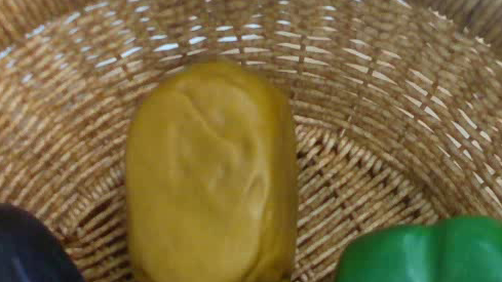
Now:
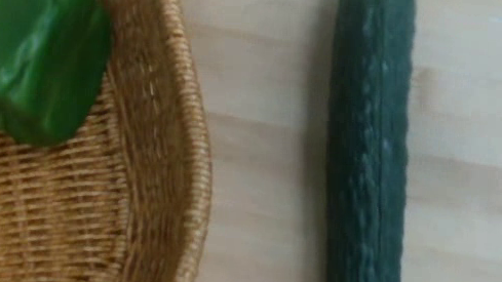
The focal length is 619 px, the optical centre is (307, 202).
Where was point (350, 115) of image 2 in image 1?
out of view
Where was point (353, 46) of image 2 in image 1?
out of view
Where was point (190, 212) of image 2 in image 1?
out of view
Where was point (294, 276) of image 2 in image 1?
out of view
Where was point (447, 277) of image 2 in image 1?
out of view
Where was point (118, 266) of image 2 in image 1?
out of view
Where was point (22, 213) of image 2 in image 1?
out of view
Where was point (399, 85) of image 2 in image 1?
out of view
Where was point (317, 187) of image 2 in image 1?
out of view
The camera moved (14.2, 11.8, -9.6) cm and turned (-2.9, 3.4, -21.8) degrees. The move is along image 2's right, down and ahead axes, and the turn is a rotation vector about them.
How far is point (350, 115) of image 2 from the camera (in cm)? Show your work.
Match in image 1: out of view, so can't triangulate
Depth by eye ≈ 29.1 cm
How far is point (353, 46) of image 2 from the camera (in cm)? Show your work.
Match in image 1: out of view, so can't triangulate
Depth by eye ≈ 29.6 cm
